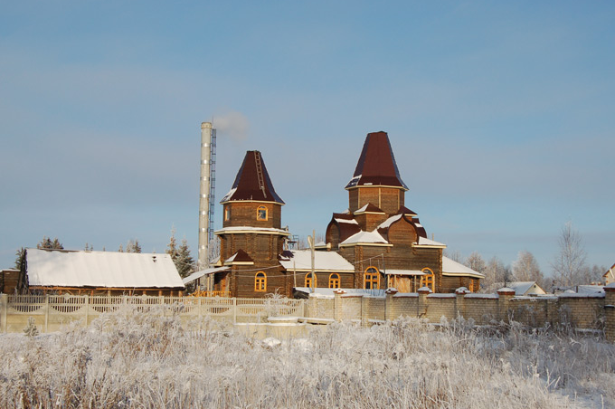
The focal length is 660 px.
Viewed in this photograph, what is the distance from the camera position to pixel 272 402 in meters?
7.34

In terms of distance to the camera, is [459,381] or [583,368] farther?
[583,368]

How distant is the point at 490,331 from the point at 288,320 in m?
5.59

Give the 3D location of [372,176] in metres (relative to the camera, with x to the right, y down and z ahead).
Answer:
(3.98, -1.69, 40.51)

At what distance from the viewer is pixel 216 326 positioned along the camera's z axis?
14.1m

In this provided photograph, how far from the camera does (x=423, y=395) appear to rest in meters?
8.09

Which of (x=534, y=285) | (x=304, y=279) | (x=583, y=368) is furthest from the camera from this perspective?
(x=534, y=285)

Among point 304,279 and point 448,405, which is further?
point 304,279

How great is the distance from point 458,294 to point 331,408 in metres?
13.4

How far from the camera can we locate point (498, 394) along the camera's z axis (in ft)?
27.3

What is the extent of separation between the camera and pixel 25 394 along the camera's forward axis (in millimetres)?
6363

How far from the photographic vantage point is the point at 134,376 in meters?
7.32

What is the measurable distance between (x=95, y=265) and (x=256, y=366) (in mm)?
22601

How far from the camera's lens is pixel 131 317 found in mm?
13565

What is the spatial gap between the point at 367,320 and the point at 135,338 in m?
12.6

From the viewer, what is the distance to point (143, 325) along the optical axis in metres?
12.3

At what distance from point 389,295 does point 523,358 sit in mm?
11362

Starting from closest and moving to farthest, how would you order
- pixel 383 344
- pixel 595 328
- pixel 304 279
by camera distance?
pixel 383 344 → pixel 595 328 → pixel 304 279

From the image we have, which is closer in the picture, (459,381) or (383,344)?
(459,381)

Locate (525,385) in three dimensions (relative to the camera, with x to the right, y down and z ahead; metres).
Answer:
(2.81, 2.33, 8.50)

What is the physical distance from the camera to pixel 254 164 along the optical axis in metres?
38.2

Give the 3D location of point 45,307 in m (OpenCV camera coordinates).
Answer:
(-8.86, 3.47, 22.16)

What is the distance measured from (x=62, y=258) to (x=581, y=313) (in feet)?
72.1
